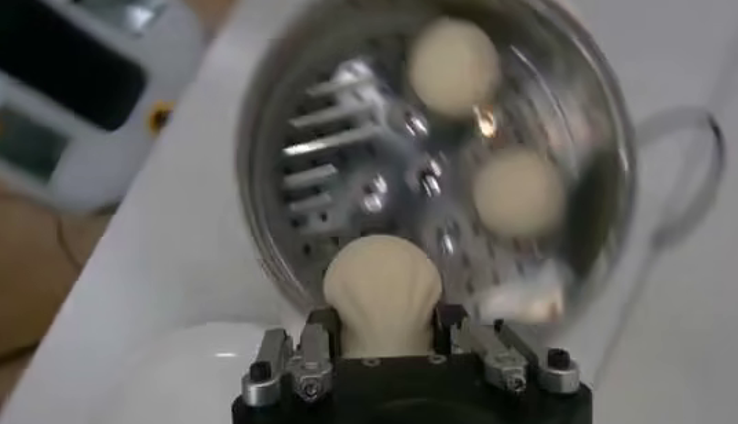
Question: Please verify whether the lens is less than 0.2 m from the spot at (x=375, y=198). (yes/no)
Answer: no

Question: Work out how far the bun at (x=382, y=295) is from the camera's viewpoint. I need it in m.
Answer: roughly 0.213 m

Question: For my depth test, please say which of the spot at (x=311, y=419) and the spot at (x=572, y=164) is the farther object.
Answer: the spot at (x=572, y=164)

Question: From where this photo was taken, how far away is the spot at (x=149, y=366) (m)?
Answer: roughly 0.486 m

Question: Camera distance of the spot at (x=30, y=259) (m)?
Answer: roughly 1.138 m

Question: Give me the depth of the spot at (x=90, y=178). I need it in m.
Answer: roughly 0.974 m

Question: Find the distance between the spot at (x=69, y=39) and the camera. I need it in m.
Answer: roughly 0.870 m

